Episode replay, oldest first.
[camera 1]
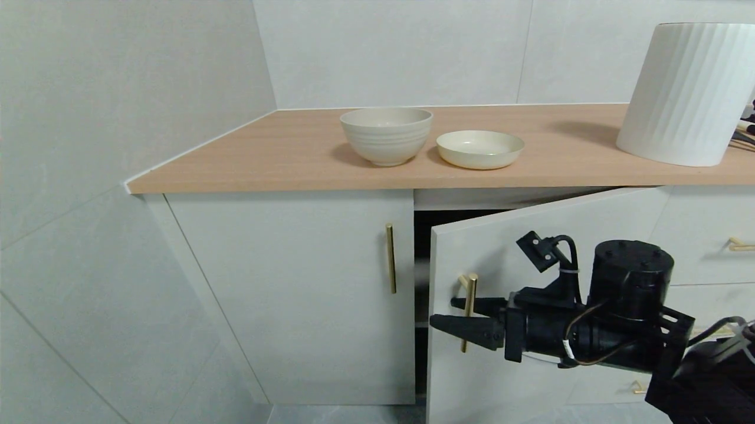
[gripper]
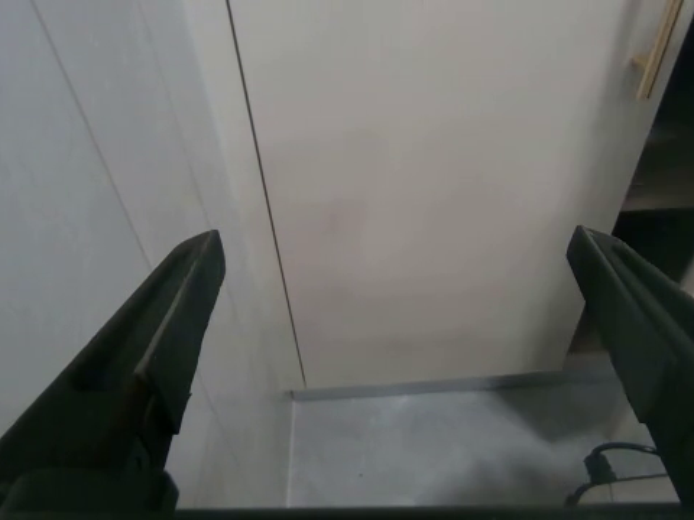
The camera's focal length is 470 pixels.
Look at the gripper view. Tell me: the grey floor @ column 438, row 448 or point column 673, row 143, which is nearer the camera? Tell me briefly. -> Looks like point column 673, row 143.
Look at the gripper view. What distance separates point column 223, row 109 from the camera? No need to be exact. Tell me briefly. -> About 40 cm.
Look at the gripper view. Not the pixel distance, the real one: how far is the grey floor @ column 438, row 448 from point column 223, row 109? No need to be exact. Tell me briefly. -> Straight line: 58 cm.
